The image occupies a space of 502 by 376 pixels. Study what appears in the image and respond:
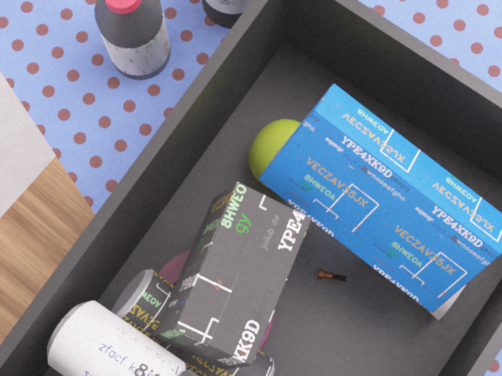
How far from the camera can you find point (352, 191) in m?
0.88

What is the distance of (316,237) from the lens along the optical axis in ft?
3.35

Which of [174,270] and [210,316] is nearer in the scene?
[210,316]

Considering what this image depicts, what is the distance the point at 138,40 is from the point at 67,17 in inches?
5.65

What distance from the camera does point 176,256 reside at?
99.3cm

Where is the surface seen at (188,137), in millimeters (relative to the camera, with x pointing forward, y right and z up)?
(934, -50, 41)

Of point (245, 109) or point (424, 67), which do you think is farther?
point (245, 109)

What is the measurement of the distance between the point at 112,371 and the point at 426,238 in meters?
0.26

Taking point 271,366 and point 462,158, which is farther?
point 462,158

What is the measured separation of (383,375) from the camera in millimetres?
995

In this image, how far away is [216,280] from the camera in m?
0.85

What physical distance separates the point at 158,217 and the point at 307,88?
179mm

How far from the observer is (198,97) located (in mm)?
878

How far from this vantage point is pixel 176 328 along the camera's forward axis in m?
0.84

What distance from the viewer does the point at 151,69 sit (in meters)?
1.03

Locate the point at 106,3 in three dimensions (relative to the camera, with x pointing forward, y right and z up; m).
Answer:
(0.919, -0.115, 0.147)

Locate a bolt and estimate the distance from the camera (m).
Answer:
(330,276), 1.006 m

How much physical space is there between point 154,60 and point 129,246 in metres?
0.17
